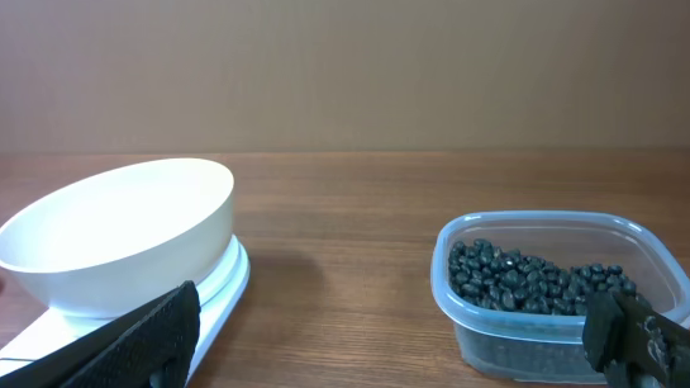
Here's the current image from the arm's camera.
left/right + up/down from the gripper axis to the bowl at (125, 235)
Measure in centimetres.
The gripper should go 24.8 cm left and 14.4 cm down.
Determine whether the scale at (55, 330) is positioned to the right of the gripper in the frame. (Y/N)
N
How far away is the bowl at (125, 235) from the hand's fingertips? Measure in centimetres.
Estimated at 36.9 cm.
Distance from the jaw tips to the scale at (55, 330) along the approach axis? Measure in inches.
Roughly 6.2 in ahead of the tips.
